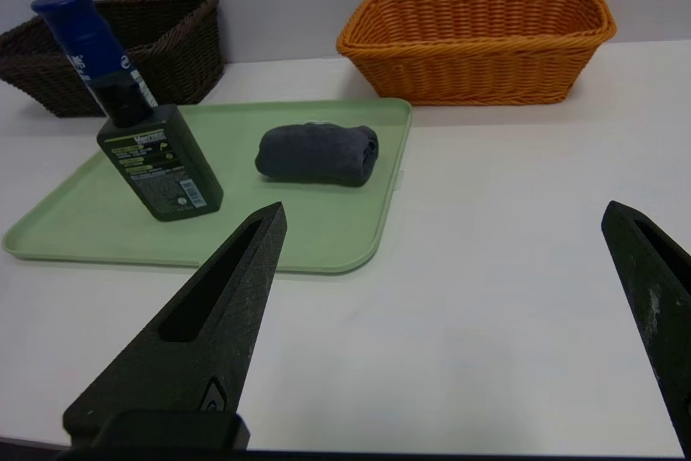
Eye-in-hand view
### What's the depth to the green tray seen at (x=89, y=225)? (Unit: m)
0.417 metres

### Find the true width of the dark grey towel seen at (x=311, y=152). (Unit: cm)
5.6 centimetres

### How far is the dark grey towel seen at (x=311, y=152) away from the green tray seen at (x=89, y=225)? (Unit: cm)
24.3 centimetres

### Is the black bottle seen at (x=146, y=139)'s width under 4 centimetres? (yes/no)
No

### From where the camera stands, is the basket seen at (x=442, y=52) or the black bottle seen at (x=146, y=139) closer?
The black bottle

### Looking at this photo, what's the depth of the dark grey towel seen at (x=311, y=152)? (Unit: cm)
39.2 centimetres

